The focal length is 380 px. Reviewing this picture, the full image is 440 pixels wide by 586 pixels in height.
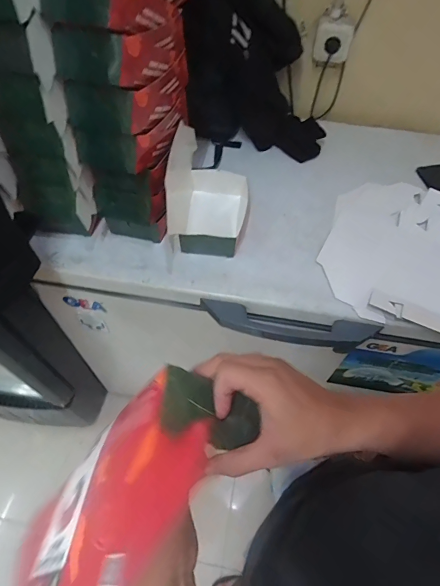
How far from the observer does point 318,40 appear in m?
0.867

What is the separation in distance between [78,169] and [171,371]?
447mm

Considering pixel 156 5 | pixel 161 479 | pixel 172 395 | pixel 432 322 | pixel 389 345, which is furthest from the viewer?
pixel 389 345

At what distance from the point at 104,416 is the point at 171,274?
0.938 metres

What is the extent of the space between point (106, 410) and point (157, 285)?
92.4 centimetres

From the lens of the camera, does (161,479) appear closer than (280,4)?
Yes

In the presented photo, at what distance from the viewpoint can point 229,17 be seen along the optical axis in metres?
0.726

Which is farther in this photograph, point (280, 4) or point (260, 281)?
point (280, 4)

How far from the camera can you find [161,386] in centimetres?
32.7

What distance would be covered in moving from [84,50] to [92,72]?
26 mm

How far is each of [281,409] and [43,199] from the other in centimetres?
60.8

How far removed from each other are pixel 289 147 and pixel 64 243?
574 millimetres

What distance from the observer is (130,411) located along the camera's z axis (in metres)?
0.353

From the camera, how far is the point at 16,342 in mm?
822

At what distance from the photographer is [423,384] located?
869 mm

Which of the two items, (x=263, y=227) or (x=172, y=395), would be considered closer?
(x=172, y=395)

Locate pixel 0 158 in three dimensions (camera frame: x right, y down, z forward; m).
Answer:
(-0.370, -0.226, 0.635)

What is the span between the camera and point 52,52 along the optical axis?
52.4cm

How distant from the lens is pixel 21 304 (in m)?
0.760

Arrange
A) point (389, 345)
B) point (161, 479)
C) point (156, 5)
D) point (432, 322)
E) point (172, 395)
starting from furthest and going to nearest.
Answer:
point (389, 345) > point (432, 322) > point (156, 5) > point (172, 395) > point (161, 479)

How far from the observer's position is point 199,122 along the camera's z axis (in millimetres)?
909

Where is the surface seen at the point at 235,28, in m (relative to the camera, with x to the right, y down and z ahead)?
(0.030, -0.523, 0.743)

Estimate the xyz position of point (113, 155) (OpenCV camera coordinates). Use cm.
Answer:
(-17.5, -22.6, 62.1)
